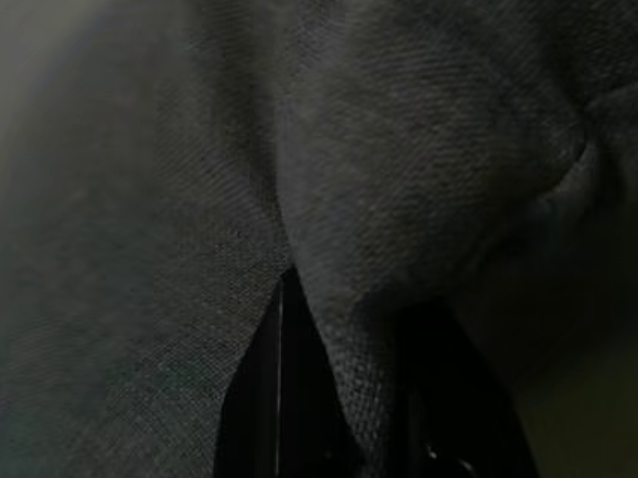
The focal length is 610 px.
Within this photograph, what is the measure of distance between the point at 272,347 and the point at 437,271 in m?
0.022

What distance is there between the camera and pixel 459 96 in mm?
69

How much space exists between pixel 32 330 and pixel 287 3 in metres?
0.093

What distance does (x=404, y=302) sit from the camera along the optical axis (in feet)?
0.247

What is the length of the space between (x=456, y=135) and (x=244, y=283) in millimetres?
55

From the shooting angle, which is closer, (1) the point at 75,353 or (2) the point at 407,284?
(2) the point at 407,284

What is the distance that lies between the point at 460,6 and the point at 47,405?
0.373 ft

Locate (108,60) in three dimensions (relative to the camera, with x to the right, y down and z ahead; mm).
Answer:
(-52, -44, 145)

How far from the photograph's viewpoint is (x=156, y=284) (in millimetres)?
118

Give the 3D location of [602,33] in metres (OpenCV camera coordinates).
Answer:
(0.034, -0.025, 0.071)

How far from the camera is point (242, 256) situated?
0.111 meters

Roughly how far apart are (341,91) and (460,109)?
0.015 metres

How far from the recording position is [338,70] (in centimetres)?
7.6

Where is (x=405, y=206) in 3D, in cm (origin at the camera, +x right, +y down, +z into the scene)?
(1.0, -0.4, 7.0)

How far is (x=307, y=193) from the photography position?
3.03 inches

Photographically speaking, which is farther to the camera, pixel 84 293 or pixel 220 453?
pixel 84 293

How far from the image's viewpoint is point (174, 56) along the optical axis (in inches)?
4.92

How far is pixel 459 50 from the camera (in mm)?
70

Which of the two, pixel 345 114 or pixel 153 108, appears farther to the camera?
pixel 153 108

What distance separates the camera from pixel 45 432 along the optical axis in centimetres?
12.8

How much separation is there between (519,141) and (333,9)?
0.034 m
